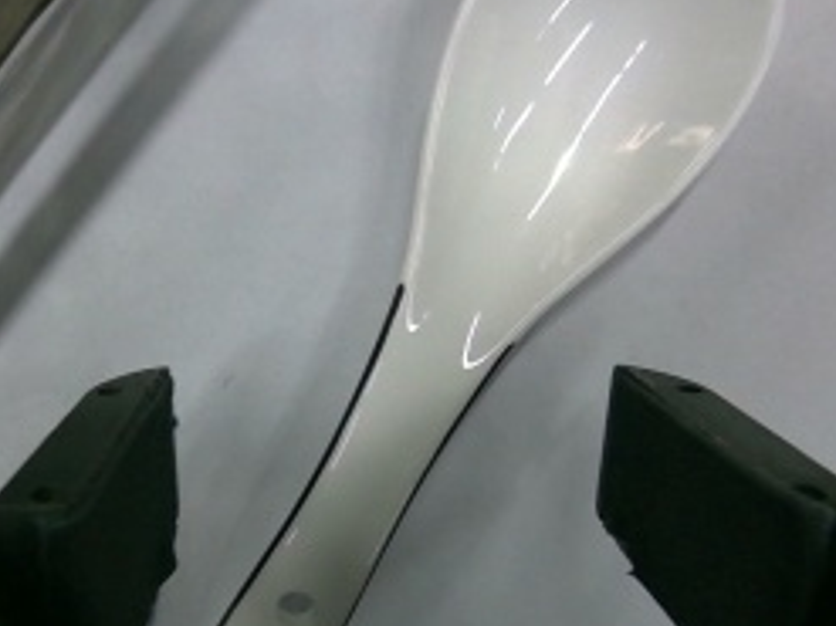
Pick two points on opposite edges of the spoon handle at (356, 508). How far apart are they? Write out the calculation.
Real span ~ 1.5 cm
Edges: (311, 484), (394, 529)
Span in the image = sqrt((394 - 311)**2 + (529 - 484)**2) = 94 px
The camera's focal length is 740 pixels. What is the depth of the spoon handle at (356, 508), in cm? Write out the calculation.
Distance from the camera = focal length * real span / span in the image = 740 * 1.5 / 94 = 11.8 cm
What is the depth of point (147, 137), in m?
0.116
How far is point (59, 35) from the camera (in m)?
0.115
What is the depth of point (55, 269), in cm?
11.7
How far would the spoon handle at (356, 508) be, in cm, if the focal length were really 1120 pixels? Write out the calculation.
Distance from the camera = focal length * real span / span in the image = 1120 * 1.5 / 94 = 17.9 cm
